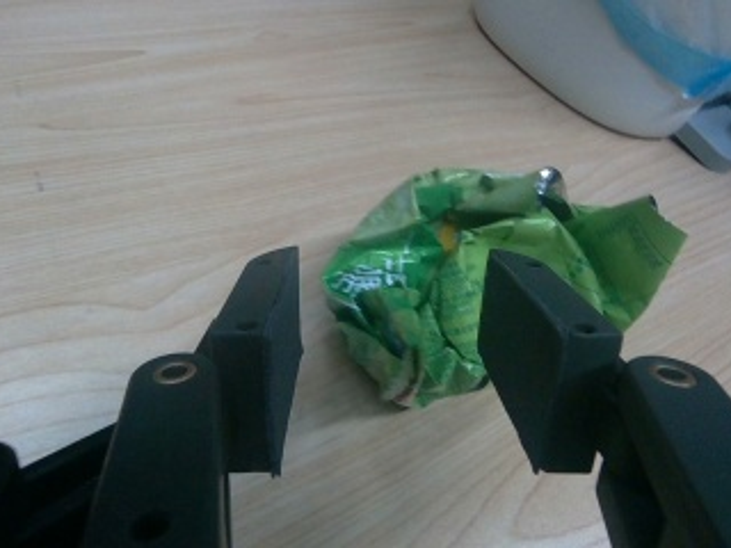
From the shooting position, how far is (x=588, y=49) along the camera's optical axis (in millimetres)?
279

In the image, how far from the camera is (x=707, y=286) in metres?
0.238

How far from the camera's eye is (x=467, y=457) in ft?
0.543

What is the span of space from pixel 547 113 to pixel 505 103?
2.6cm

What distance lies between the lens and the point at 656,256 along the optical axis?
132 mm

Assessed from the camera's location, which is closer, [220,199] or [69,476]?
[69,476]

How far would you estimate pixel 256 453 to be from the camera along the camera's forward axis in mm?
81

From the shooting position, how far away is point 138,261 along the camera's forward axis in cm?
18.5

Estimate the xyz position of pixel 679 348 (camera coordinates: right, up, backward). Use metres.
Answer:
(0.132, -0.031, -0.212)

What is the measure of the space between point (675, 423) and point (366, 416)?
117mm

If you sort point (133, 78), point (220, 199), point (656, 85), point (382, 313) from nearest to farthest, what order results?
point (382, 313), point (220, 199), point (133, 78), point (656, 85)

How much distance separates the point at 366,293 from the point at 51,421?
0.103m

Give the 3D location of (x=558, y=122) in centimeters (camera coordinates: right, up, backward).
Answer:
(11.4, 9.0, -29.8)

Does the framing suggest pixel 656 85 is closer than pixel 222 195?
No

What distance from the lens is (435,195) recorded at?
163 millimetres

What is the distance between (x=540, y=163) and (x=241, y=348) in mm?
237

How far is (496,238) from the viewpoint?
0.161m
